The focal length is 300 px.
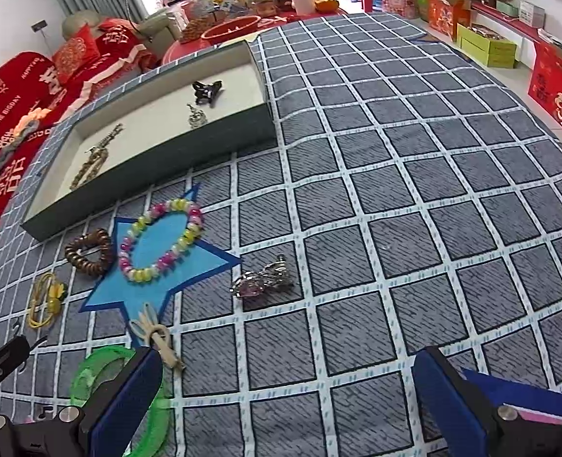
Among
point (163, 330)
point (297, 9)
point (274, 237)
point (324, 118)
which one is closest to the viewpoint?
point (163, 330)

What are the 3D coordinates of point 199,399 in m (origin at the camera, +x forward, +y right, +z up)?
(0.132, -0.042, -0.086)

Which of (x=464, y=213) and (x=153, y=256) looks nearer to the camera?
(x=464, y=213)

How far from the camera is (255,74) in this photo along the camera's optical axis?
0.325 meters

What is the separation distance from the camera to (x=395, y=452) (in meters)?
0.096

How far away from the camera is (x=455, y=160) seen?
18.4 centimetres

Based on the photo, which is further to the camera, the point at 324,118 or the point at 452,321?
the point at 324,118

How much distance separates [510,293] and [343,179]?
0.126m

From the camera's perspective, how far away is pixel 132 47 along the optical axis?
67.04 inches

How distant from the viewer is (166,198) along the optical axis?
230 millimetres

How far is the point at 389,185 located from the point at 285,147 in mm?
88

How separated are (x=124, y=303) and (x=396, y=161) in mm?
209

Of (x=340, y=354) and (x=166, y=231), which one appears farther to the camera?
(x=166, y=231)

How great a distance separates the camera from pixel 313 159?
0.695 feet

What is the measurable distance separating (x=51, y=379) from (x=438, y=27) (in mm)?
2547

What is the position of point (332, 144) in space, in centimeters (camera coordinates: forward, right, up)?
(21.7, 3.8, 6.4)

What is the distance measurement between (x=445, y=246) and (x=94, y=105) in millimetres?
640

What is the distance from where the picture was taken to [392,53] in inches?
11.87

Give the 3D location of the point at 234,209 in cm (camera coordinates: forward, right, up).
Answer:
(20.2, -3.1, 1.3)

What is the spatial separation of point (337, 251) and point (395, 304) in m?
0.044

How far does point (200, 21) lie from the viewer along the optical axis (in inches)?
38.08

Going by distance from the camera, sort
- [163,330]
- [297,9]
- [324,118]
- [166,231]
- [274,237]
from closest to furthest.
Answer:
1. [163,330]
2. [274,237]
3. [166,231]
4. [324,118]
5. [297,9]

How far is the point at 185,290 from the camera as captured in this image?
0.173 meters
